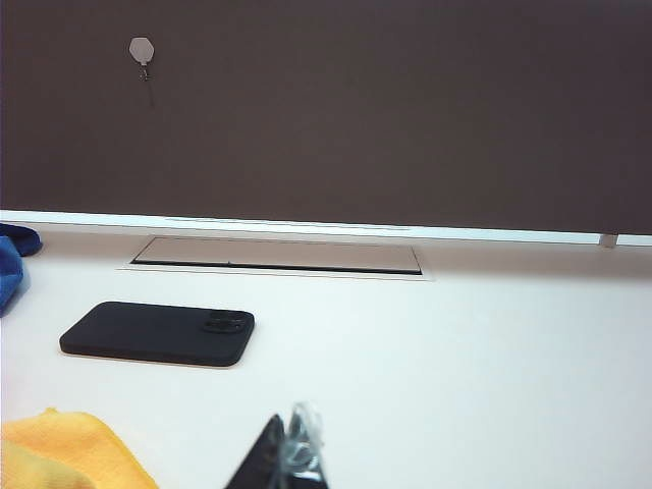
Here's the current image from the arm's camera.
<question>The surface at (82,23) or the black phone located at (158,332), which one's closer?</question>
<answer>black phone located at (158,332)</answer>
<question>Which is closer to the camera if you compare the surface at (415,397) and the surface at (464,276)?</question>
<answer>surface at (415,397)</answer>
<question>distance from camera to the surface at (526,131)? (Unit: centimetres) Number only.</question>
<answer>65.4</answer>
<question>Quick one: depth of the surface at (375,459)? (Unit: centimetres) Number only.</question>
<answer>31.7</answer>
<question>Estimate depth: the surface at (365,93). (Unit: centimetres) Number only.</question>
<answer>63.2</answer>
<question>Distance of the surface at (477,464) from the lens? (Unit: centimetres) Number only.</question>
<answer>31.7</answer>
